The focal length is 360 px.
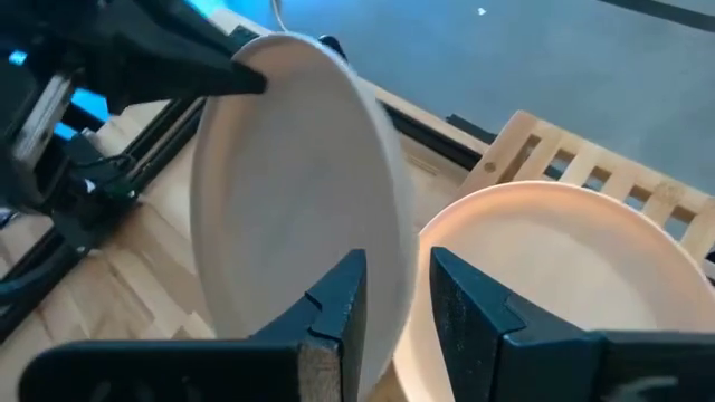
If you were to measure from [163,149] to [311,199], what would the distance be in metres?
0.502

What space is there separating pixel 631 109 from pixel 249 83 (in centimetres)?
151.2

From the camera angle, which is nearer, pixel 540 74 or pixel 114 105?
pixel 114 105

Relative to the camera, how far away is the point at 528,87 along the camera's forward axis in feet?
4.646

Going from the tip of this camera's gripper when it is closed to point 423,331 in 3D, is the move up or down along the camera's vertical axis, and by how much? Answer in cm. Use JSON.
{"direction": "down", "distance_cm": 7.0}

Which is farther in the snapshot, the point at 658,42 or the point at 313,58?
the point at 658,42

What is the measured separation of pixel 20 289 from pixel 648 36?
1.957 m

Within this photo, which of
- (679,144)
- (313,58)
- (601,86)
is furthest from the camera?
(601,86)

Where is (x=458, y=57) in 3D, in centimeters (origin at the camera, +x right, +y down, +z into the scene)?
(40.2, -62.0, 155.0)

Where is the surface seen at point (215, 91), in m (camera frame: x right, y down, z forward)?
(-0.082, -0.061, 0.198)

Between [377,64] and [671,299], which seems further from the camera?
[377,64]

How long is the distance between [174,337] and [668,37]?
72.28 inches

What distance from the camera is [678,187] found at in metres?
0.245

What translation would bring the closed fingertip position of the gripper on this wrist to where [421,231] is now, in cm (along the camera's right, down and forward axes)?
(2.9, 0.2, 14.1)

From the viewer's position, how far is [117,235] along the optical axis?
1.838ft

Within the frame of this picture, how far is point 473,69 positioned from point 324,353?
1636mm

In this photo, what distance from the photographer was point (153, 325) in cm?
49.0

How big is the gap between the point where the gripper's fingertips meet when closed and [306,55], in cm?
11.7

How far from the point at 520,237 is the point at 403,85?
1414 mm

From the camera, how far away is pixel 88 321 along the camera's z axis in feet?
1.693

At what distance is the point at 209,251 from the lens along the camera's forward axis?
0.850ft

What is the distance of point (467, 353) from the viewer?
7.6 centimetres

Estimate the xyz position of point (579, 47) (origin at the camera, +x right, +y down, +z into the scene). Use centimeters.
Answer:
(85.3, -61.5, 142.8)

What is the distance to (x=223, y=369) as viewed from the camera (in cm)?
3.5

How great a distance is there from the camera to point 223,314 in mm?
244

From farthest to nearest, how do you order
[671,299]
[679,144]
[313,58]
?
[679,144]
[671,299]
[313,58]

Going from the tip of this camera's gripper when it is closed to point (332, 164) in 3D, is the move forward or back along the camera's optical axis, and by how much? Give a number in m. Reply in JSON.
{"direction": "forward", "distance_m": 0.070}
